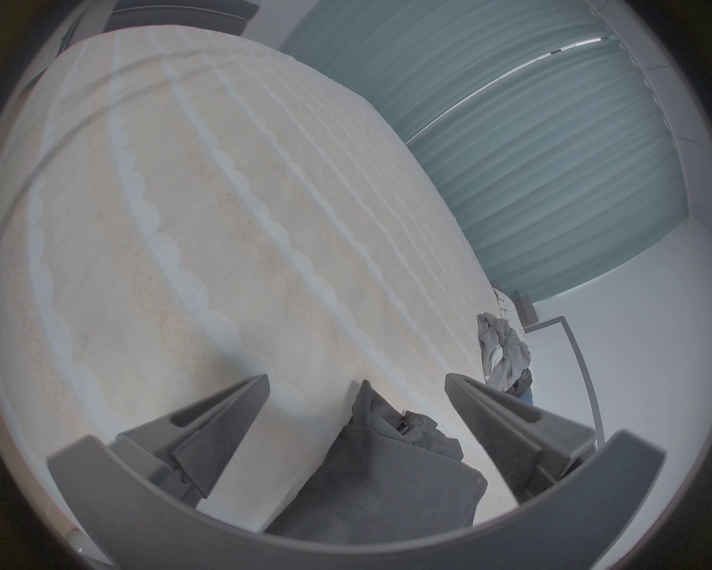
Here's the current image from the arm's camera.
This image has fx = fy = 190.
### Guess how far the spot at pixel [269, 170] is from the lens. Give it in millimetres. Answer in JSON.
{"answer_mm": 160}

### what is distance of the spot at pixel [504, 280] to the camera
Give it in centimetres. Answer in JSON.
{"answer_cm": 142.7}

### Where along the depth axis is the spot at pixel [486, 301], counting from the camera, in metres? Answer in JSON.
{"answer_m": 0.744}

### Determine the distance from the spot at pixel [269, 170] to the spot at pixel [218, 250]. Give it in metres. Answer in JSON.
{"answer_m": 0.104}

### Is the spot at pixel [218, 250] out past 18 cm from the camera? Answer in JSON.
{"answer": false}

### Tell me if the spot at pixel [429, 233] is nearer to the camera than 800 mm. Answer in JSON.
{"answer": true}

